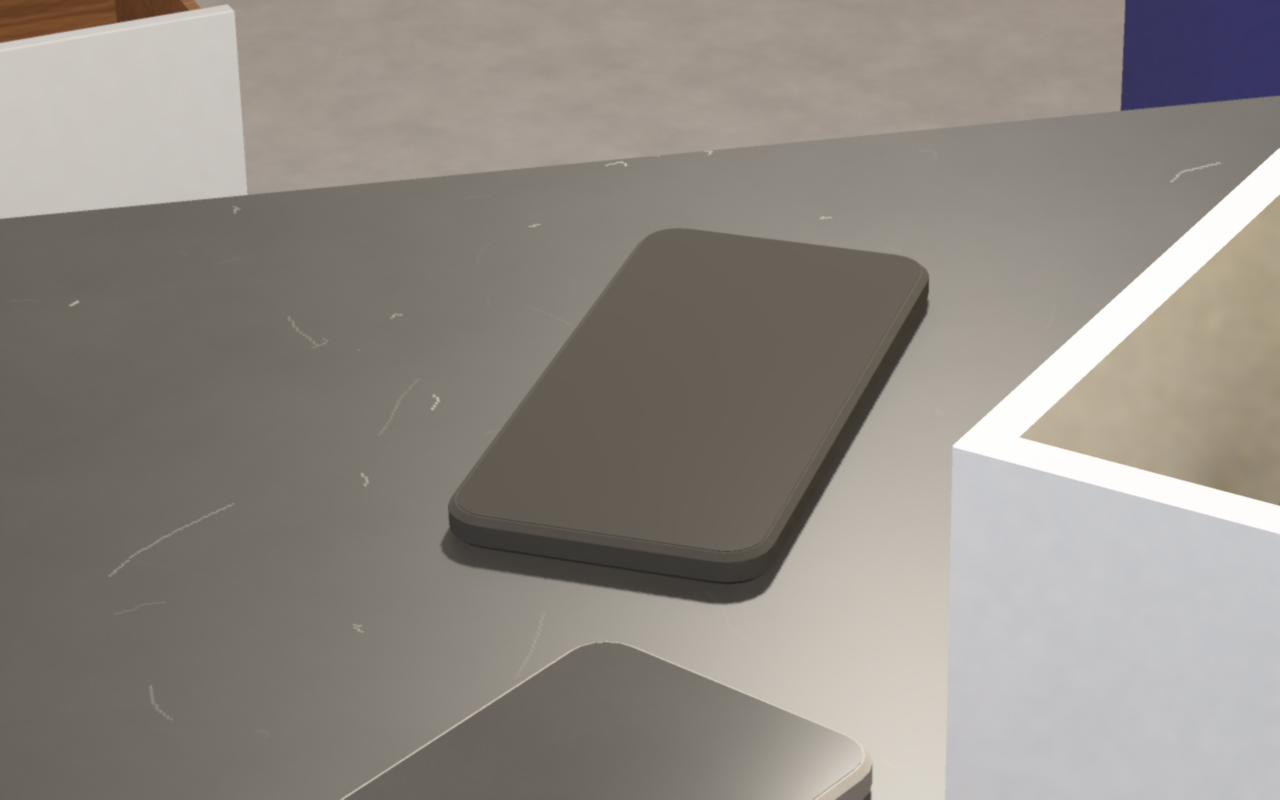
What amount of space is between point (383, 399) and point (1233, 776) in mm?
411

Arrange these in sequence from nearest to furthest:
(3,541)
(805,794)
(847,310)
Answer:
(805,794) → (3,541) → (847,310)

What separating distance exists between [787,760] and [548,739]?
49 millimetres

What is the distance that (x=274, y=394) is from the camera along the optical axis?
0.970m

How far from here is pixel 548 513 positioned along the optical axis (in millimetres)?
900

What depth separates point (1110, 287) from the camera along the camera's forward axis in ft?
3.323

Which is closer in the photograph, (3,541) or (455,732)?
(455,732)

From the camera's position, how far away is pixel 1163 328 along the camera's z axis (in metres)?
0.632

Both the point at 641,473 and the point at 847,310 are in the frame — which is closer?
the point at 641,473

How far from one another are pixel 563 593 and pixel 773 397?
89mm

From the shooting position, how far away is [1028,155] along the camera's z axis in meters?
1.083

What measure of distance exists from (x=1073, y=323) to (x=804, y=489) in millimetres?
117

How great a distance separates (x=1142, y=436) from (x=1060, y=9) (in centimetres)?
268.7

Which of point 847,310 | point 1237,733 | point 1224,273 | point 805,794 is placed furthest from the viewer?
point 847,310

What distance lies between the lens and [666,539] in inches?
35.00

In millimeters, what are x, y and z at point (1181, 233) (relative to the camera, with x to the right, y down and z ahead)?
(140, -43, 1039)

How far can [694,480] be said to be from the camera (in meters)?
0.912

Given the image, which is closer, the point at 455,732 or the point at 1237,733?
the point at 1237,733

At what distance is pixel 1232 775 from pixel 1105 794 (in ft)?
0.073

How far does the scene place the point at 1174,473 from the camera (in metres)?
0.652

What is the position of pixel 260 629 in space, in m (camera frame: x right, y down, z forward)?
(-0.082, 0.050, 0.874)

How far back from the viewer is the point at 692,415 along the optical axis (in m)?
0.940

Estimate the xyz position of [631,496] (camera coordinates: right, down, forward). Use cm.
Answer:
(-0.2, 2.2, 90.6)
